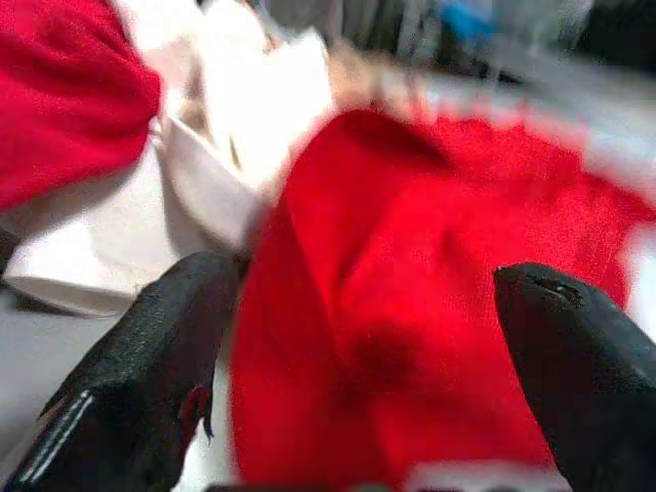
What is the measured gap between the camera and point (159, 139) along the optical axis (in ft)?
0.624

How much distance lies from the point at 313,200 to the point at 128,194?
3.10 inches

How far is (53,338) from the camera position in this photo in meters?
0.178

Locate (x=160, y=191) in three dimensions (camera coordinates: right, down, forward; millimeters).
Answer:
(-75, -26, 186)

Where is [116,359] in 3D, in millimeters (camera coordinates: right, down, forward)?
(-31, 16, 60)

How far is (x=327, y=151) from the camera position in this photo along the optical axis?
0.189 m

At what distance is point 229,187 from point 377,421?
0.105 m

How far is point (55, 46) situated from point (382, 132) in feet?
0.451

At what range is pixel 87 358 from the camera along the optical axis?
6.2 cm

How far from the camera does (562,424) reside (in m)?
0.075

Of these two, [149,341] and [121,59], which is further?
[121,59]

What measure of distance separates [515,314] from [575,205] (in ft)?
0.551

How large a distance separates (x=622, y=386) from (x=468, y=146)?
19.3 cm

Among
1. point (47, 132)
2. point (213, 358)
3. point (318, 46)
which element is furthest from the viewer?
point (318, 46)

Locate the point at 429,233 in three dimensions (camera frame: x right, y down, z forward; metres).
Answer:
(0.044, -0.007, 0.182)

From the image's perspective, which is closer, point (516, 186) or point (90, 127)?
point (90, 127)

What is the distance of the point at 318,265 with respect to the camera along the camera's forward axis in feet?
0.513

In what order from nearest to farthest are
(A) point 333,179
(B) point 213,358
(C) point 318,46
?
(B) point 213,358 < (A) point 333,179 < (C) point 318,46

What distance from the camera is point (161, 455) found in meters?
0.067

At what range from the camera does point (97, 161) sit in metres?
0.147

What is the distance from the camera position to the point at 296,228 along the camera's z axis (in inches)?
6.27

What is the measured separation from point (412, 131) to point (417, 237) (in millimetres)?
64

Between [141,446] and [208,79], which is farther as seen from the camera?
[208,79]
